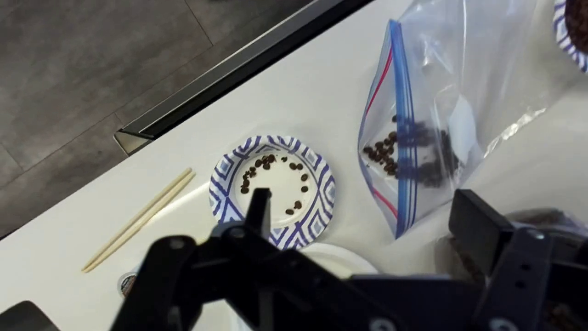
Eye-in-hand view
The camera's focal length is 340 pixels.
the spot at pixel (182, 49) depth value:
124 centimetres
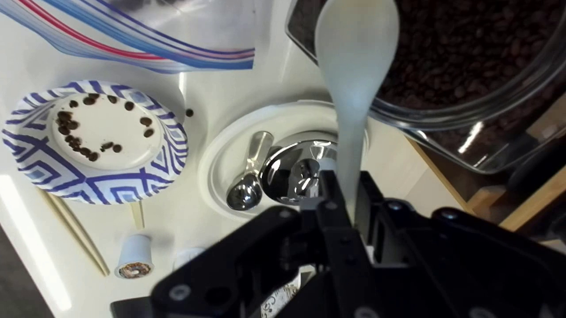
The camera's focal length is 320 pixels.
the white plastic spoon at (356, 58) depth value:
14 centimetres
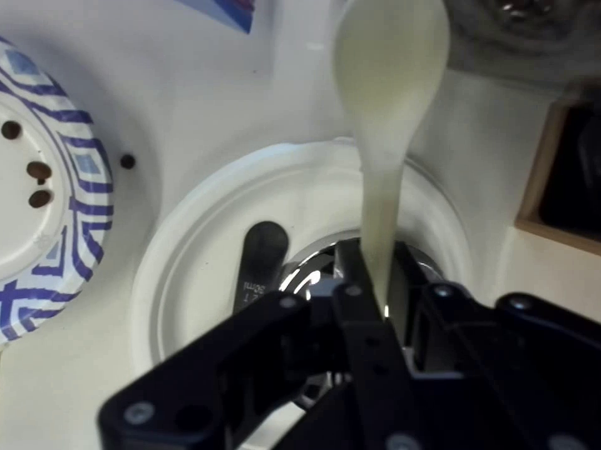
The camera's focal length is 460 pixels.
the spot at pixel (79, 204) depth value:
22 centimetres
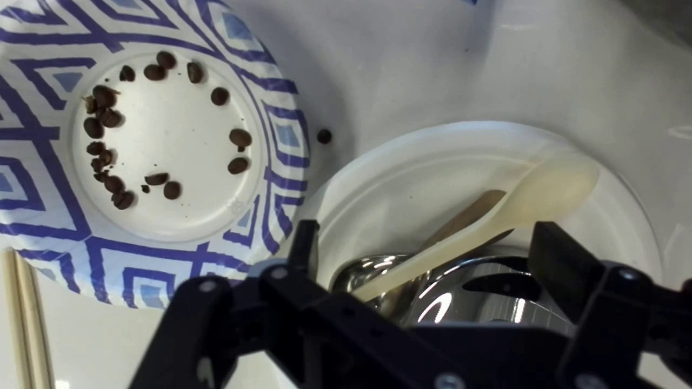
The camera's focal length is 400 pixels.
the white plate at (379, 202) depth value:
21 centimetres
